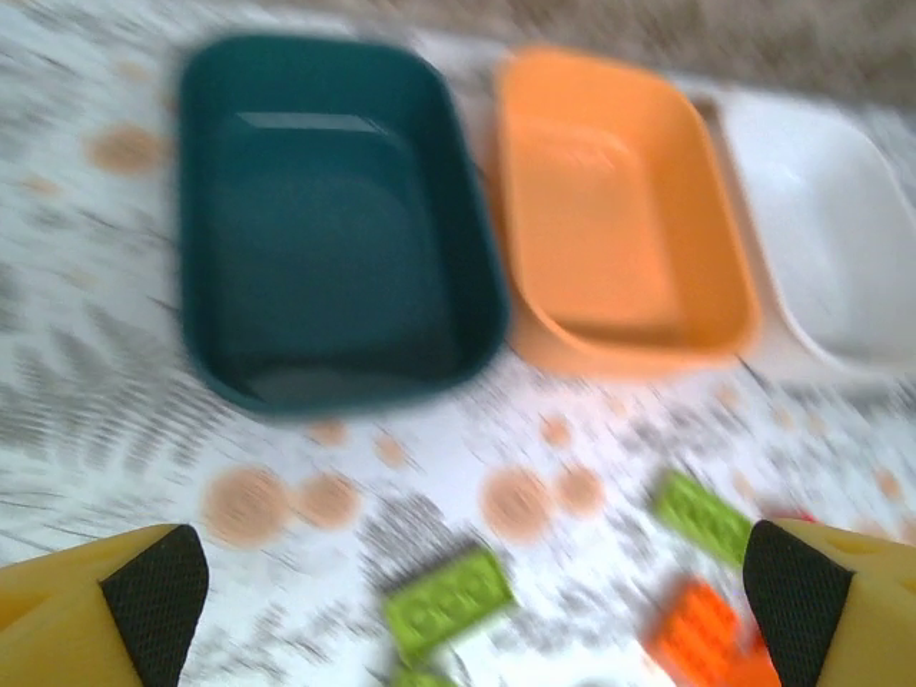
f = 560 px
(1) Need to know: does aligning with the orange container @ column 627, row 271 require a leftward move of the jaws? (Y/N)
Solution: N
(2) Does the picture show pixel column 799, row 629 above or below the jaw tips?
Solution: below
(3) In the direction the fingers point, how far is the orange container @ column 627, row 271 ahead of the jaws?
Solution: 0.328 metres
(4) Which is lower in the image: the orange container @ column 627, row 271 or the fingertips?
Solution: the fingertips
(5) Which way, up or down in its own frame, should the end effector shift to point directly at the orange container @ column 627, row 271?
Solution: down
